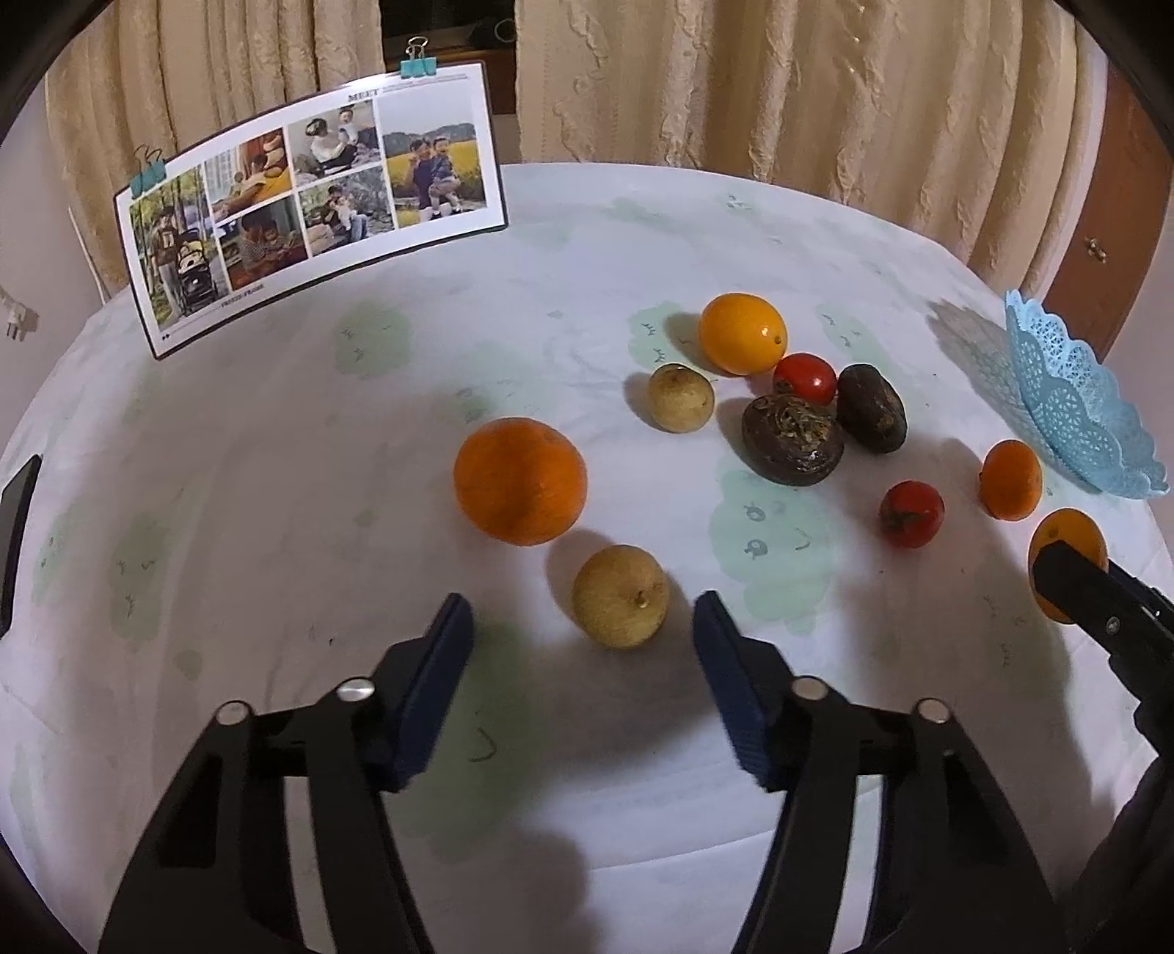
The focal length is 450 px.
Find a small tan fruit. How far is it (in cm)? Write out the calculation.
Position in the image: (621, 597)
Edge pixels: (592, 639), (649, 554)
Apparent size = √((649 − 592)² + (639 − 554)²) = 102 px
Physical size ≈ 2.7 cm
Distance from the camera = focal length × physical size ÷ apparent size = 450 × 2.7 ÷ 102 = 11.9 cm
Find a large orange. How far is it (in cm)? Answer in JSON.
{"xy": [520, 481], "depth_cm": 12.1}
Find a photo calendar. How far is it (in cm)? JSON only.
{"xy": [310, 199], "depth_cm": 22.3}
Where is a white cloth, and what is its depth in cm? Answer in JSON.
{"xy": [295, 441], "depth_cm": 16.8}
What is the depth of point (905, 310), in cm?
26.8
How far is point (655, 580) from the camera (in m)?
0.115
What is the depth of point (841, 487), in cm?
16.1
